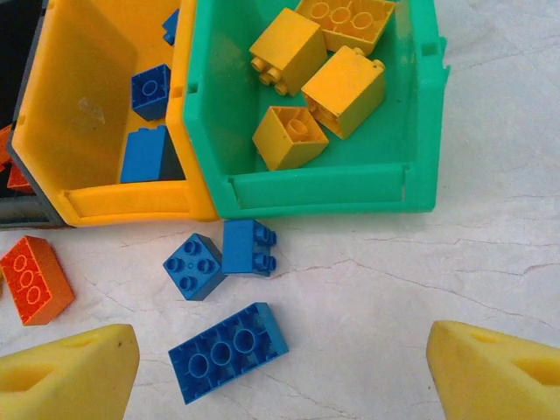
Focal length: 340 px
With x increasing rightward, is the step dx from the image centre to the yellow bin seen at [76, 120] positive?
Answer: no
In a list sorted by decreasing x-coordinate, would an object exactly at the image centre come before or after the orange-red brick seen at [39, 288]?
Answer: before
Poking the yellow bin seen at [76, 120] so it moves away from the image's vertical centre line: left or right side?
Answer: right
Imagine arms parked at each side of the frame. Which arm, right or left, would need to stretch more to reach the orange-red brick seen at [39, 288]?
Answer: right
